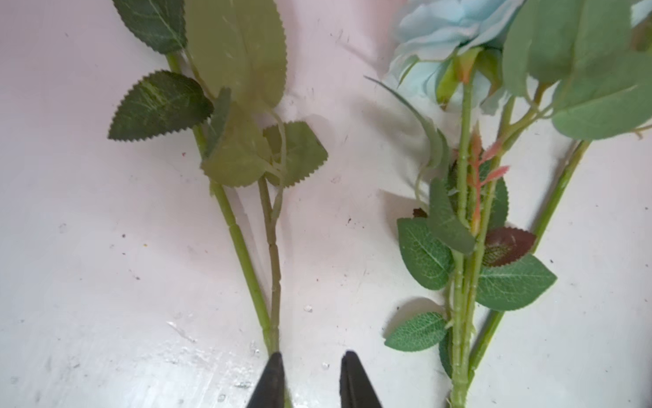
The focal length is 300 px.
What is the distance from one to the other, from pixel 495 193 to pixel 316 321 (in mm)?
113

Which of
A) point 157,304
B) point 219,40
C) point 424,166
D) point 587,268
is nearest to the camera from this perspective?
point 219,40

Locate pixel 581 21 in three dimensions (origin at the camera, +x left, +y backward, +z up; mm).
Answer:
(-103, -126, 69)

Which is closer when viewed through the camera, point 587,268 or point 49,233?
point 49,233

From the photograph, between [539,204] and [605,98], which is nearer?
[605,98]

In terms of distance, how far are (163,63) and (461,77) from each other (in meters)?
0.14

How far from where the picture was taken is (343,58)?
0.16 metres

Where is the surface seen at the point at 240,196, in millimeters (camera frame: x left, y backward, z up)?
(44, -149, 3)

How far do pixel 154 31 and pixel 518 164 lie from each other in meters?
0.20

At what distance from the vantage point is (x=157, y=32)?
13.2 centimetres

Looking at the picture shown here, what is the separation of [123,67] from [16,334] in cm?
12.9

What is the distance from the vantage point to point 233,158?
0.12m

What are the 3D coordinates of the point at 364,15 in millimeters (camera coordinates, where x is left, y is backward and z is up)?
(-21, -165, 97)

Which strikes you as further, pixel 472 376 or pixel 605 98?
pixel 472 376

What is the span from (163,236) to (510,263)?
0.562ft

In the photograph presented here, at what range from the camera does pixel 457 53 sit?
0.426 ft

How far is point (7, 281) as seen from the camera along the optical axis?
0.422 feet

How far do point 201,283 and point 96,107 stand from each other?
0.315 ft

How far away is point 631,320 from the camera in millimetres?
187

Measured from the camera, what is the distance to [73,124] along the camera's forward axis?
136 mm

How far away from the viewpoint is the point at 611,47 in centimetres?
12.6

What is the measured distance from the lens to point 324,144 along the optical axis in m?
0.16

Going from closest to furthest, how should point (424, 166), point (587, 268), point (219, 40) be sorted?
point (219, 40) → point (424, 166) → point (587, 268)
